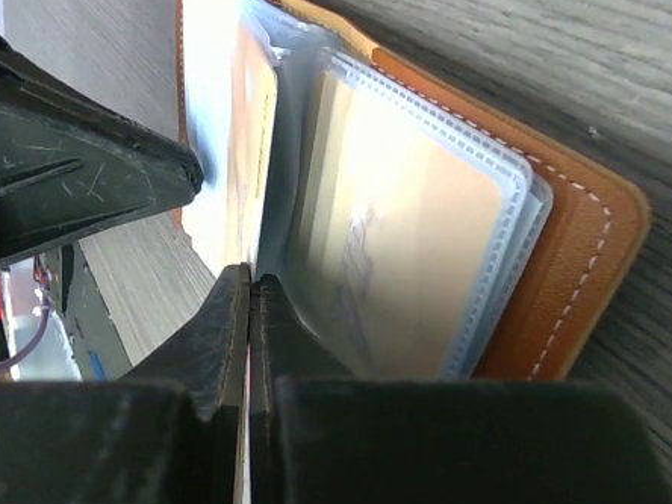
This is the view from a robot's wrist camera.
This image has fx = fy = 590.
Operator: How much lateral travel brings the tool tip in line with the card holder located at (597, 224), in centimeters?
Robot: 4.9 cm right
